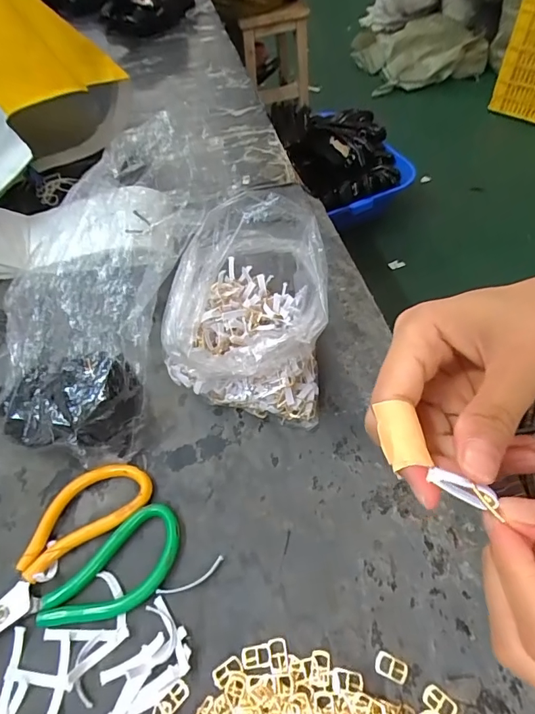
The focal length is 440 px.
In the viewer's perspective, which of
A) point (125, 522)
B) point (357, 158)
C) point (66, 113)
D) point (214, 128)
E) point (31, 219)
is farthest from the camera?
point (357, 158)

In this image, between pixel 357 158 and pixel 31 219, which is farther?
pixel 357 158

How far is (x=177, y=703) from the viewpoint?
264mm

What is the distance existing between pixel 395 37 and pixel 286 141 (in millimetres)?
1262

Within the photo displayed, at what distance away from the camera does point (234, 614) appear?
0.948 feet

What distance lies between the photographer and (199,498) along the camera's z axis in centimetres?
33.7

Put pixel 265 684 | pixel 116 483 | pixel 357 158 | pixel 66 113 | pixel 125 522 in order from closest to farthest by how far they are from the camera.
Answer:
pixel 265 684, pixel 125 522, pixel 116 483, pixel 66 113, pixel 357 158

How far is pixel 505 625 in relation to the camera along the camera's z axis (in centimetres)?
14.6

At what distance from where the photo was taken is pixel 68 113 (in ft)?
1.797

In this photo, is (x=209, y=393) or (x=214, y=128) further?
(x=214, y=128)

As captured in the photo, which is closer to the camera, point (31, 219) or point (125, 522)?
point (125, 522)

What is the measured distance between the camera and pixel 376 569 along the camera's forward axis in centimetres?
29.8

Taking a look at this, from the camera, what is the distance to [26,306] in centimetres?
35.3

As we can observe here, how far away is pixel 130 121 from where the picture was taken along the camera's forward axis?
2.027 ft

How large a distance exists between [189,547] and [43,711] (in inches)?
4.79

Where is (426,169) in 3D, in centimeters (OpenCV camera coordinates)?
(57.4, -67.4, 158.6)

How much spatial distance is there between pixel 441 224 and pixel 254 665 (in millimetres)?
1517

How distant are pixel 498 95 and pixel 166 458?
85.02 inches

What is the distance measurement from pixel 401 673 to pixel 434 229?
1452mm

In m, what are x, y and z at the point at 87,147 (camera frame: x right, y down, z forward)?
(-0.257, -0.299, 0.628)

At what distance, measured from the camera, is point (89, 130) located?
617mm

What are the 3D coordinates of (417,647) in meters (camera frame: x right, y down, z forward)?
(0.092, 0.178, 0.271)

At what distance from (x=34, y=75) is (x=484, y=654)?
61.3cm
